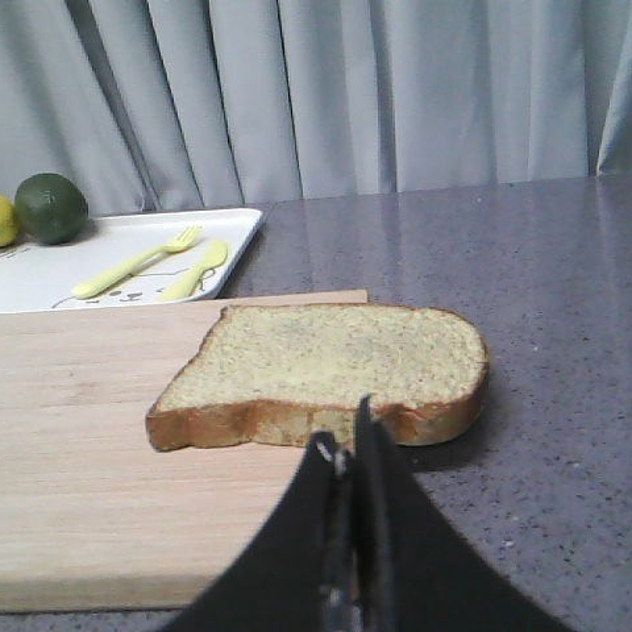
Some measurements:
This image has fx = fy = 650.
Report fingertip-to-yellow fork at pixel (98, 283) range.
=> 17.3 in
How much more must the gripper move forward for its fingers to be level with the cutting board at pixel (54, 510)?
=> 4.1 in
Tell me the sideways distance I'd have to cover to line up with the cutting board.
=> left: 4.3 in
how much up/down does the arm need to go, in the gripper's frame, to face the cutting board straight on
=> down: 3.5 in
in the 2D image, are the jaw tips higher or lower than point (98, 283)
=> lower
